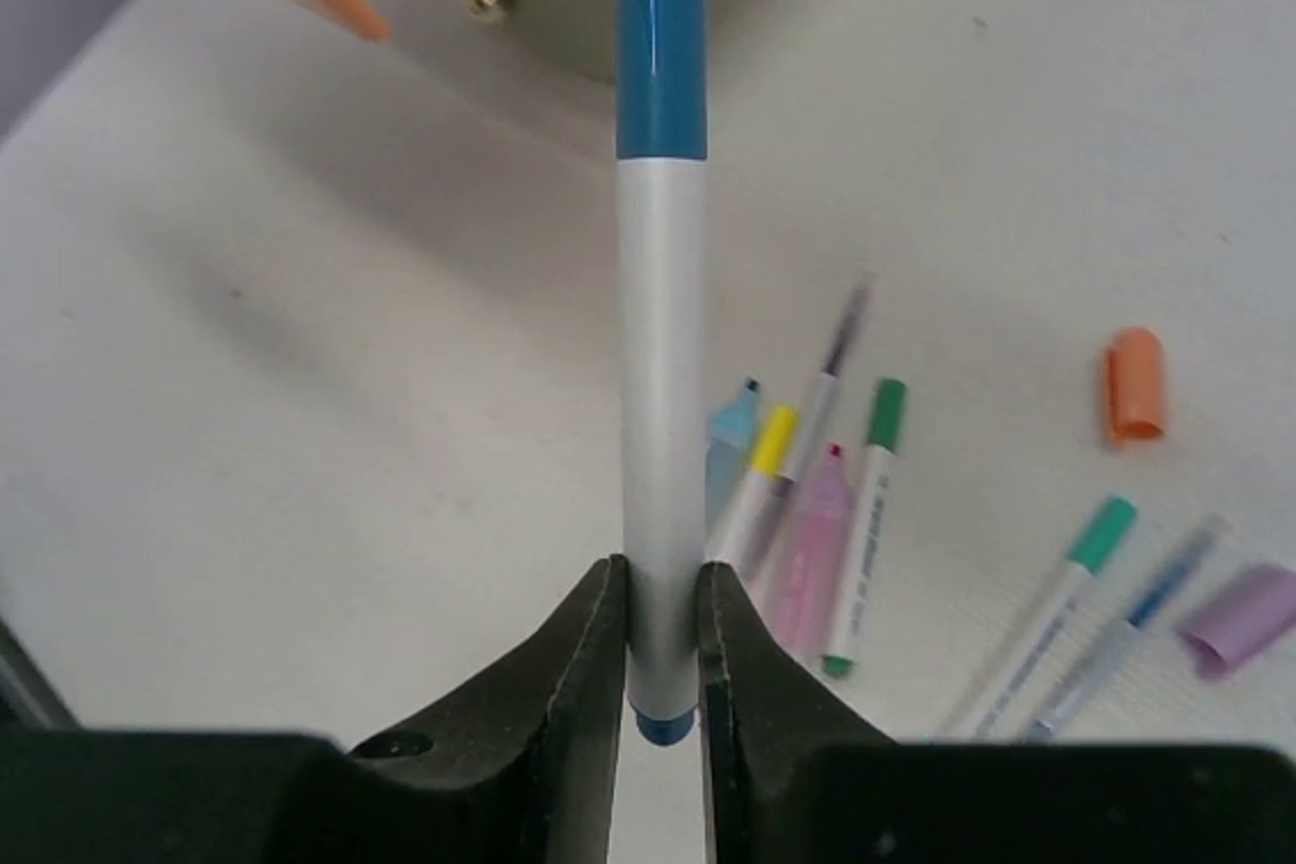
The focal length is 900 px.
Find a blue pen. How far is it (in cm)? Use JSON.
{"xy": [1121, 637], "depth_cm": 32.5}
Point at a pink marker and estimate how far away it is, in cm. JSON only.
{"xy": [806, 575], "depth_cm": 35.3}
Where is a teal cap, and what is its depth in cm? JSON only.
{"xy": [1116, 516], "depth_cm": 33.5}
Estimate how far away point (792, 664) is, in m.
0.10
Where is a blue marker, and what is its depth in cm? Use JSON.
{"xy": [674, 153], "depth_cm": 12.0}
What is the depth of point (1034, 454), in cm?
35.5
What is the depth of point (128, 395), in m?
0.49
